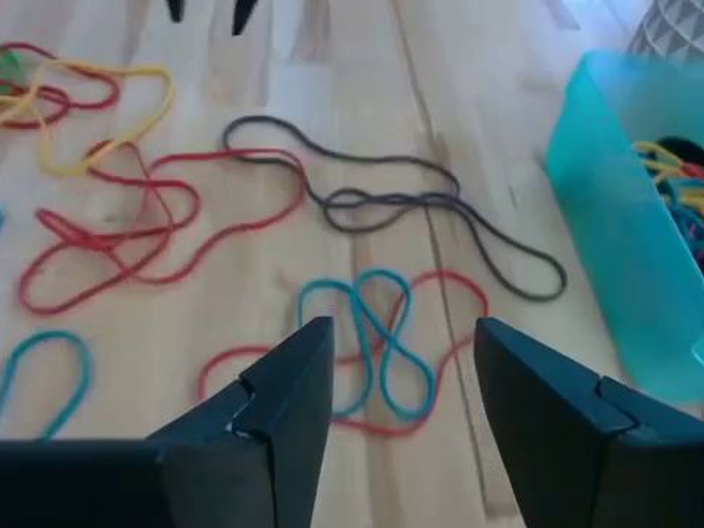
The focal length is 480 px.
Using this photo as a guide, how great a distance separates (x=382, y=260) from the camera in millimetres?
242

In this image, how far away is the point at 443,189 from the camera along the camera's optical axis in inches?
10.88

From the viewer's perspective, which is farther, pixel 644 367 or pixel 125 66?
pixel 125 66

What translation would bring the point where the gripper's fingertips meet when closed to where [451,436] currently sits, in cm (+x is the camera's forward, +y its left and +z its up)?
(8.8, -2.6, -5.3)

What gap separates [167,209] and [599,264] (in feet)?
0.730

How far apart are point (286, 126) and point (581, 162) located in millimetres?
170

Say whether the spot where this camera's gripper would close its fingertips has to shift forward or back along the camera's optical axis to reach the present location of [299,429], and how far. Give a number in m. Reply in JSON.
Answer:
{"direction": "back", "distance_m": 0.036}

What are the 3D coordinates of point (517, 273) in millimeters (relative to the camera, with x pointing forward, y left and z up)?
(248, -87, -5)

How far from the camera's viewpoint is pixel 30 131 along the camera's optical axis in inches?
10.42

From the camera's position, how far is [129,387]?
0.636ft

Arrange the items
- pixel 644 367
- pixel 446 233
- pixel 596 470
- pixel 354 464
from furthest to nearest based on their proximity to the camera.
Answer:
pixel 446 233 → pixel 644 367 → pixel 354 464 → pixel 596 470

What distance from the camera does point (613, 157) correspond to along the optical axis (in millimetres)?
222

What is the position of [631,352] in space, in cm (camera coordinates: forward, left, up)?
(21.8, -13.1, -4.2)

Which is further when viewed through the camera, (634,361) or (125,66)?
(125,66)

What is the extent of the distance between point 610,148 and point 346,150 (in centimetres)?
14.2

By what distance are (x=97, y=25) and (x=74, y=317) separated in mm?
225

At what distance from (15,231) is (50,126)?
73 mm

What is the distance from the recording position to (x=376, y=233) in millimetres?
252

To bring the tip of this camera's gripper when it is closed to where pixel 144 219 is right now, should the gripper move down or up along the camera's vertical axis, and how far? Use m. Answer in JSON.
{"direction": "up", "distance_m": 0.040}

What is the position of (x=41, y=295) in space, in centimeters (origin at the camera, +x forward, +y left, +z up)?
(21.2, 13.5, -1.4)

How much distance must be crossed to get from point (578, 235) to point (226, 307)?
190 mm

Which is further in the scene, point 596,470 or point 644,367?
point 644,367

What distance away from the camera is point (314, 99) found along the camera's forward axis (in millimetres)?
308

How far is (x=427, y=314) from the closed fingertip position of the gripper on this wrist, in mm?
121

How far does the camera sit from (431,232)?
0.843 feet

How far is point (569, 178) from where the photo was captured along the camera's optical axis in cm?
26.7

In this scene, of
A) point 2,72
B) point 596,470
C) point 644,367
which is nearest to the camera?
point 596,470
